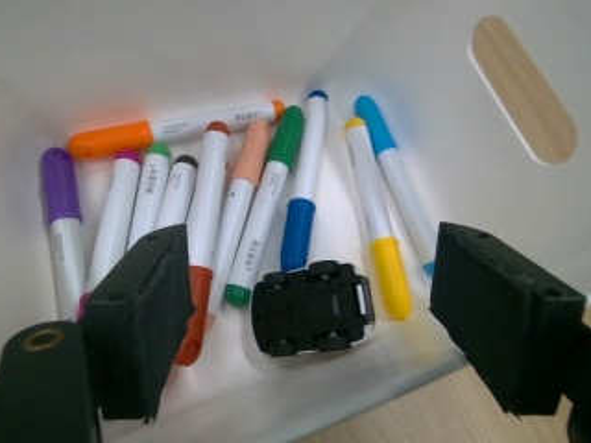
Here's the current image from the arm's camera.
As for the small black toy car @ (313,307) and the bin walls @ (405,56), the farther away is the bin walls.
